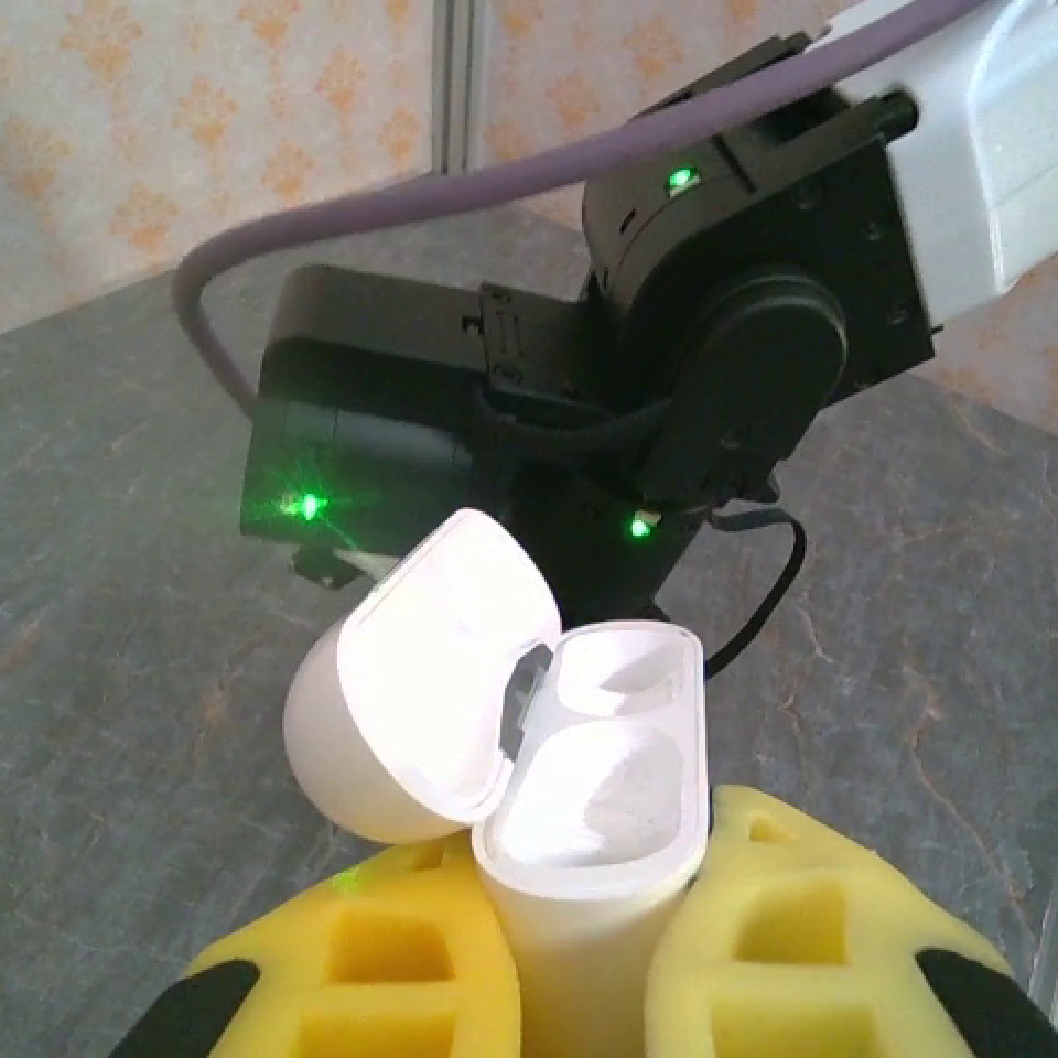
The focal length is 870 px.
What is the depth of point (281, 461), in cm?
20.1
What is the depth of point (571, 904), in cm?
6.9
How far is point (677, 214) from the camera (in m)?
0.179
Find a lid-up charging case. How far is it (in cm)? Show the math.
Location: (400, 750)
Endpoints: (336, 626), (703, 836)
Span in the image = √((703 − 336)² + (836 − 626)²) = 423 px
Real span ≈ 3.7 cm
Distance from the camera = focal length × real span / span in the image = 870 × 3.7 / 423 = 7.6 cm
